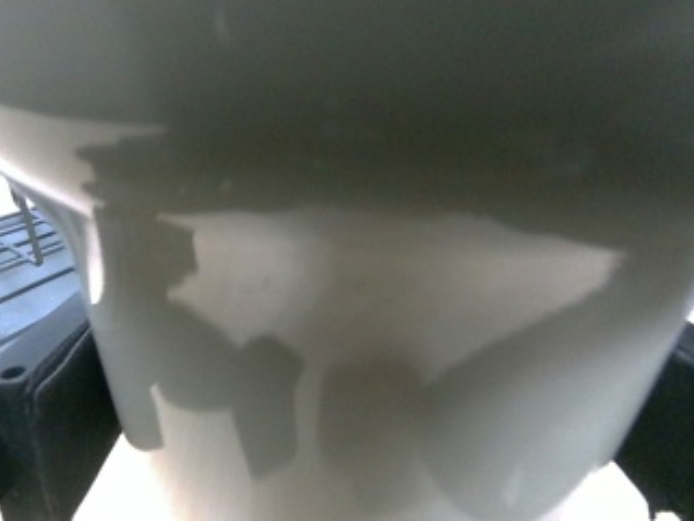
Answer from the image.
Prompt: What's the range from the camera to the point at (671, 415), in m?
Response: 0.070 m

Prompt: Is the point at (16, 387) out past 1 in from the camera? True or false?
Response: true

